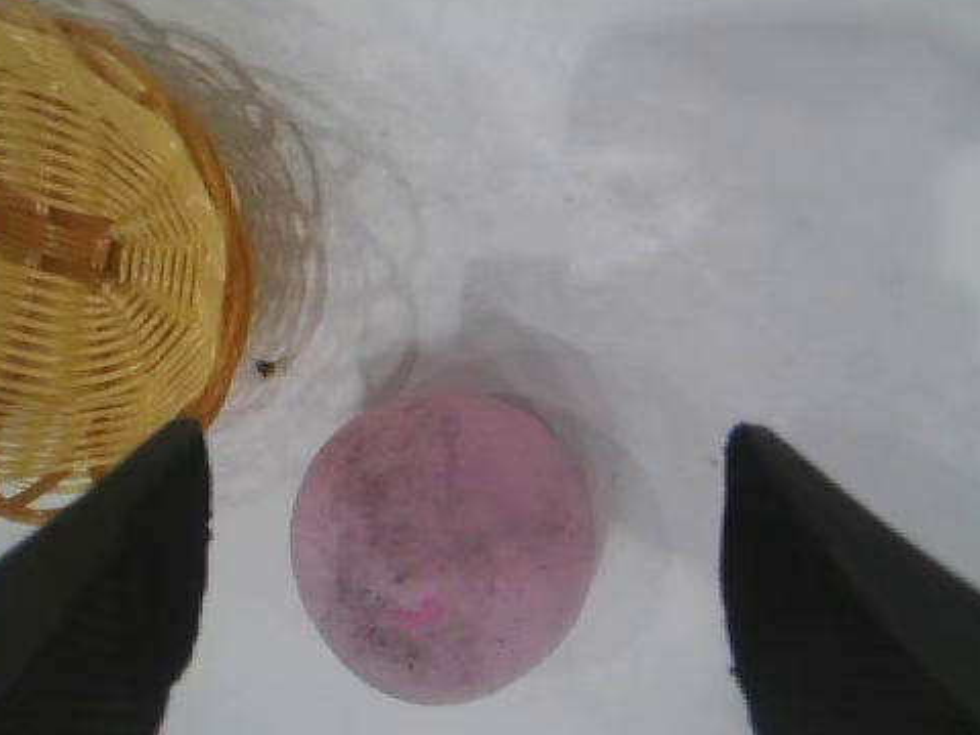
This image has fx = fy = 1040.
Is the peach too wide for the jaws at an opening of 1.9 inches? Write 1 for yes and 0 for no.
1
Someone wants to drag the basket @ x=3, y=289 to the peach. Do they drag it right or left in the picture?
Right.
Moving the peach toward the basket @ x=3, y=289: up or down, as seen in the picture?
Up.
